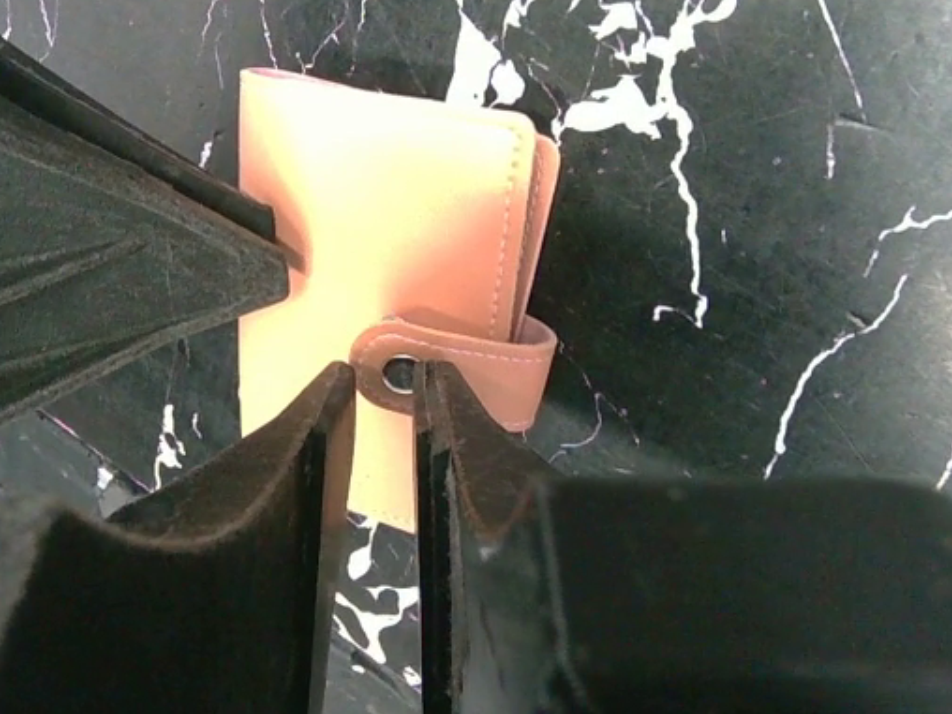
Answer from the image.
1. In this picture, how far from the camera is the reddish-brown leather-look folding card holder at (411, 203)?
1) 10 inches 2) 6 inches
2)
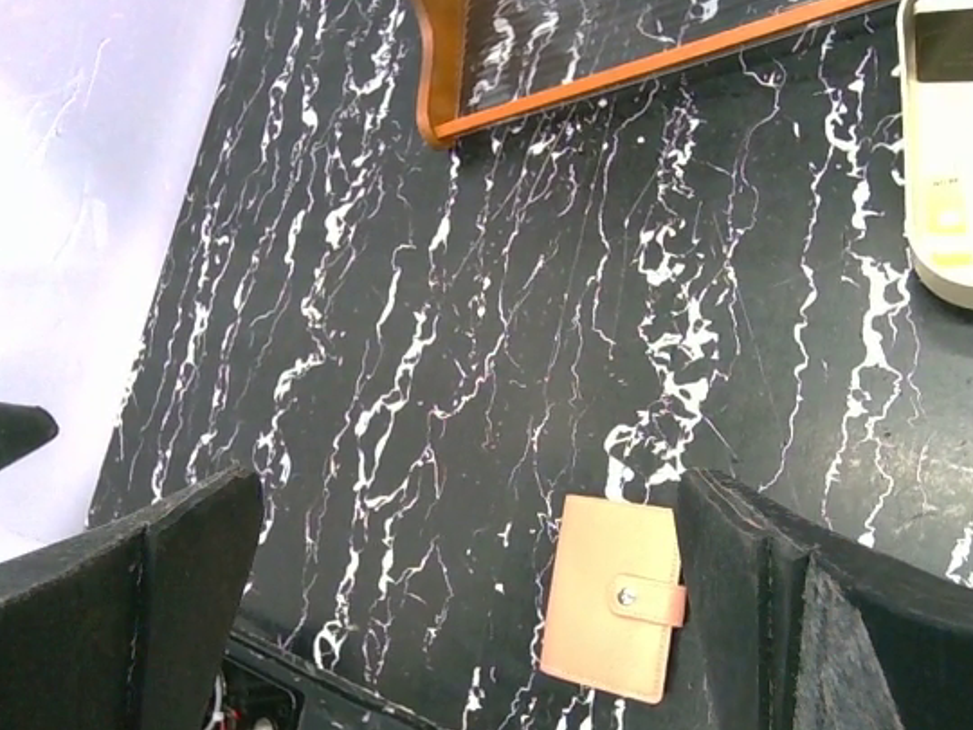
2. In this picture, how far from the camera is the reddish-brown leather-look folding card holder at (615, 611)?
1) 15 inches 2) 23 inches 3) 10 inches 4) 7 inches
1)
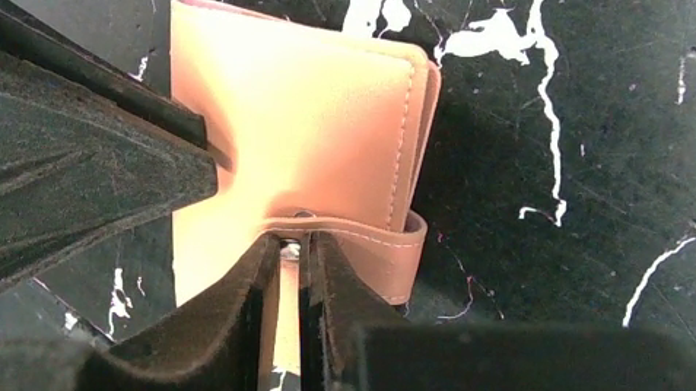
3. In this picture, how far from the camera is the reddish-brown leather-look folding card holder at (318, 114)? No need to be exact.
6 inches
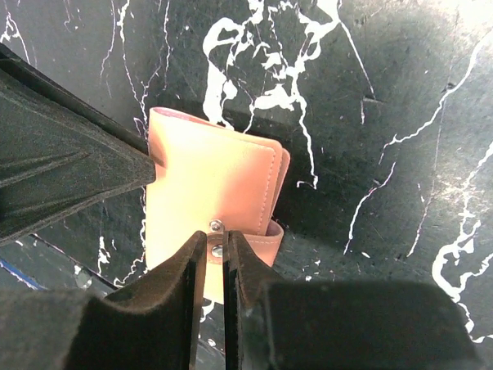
4. In this picture, how far from the camera is the reddish-brown leather-look folding card holder at (221, 175)?
1) 6 inches 2) 9 inches 3) 13 inches
1)
